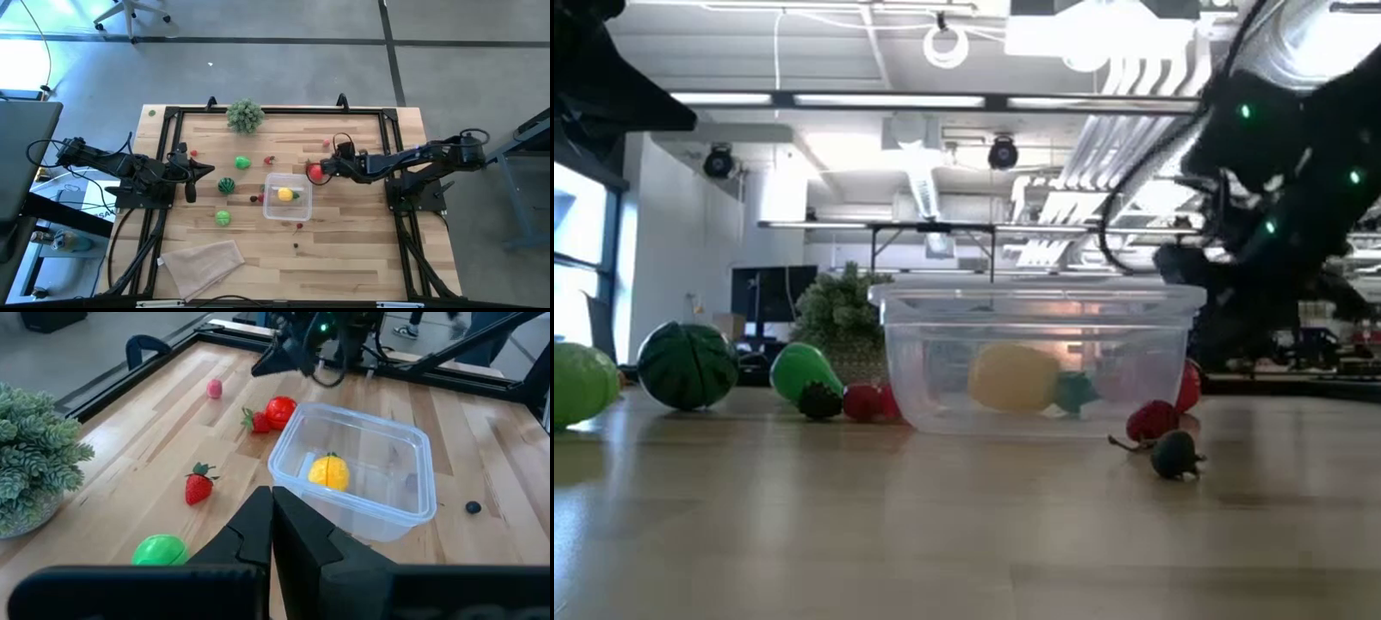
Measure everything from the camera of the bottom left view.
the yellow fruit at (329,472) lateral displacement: 3.4 inches to the right
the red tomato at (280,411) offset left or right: 1.5 inches to the right
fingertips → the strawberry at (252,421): 15.4 inches
